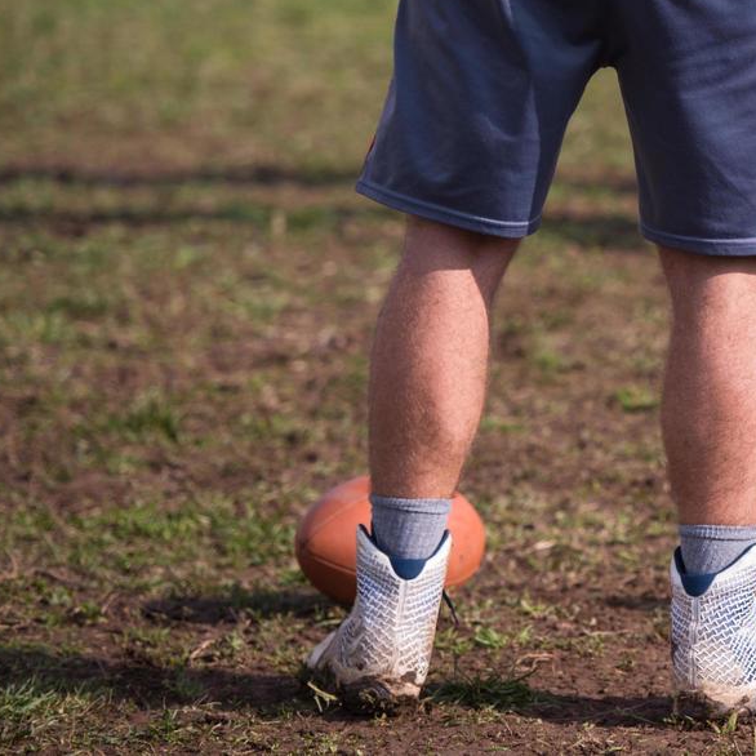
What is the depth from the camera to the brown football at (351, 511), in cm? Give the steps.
Opposite edges: (295, 553), (483, 521)
Physical span across the view ≈ 32.4 cm
Span in the image = √((483 - 295)² + (553 - 521)²) = 191 px
Focal length ≈ 4200 px
Distance from the camera = focal length × physical span / span in the image = 4200 × 32.4 / 191 = 712.5 cm
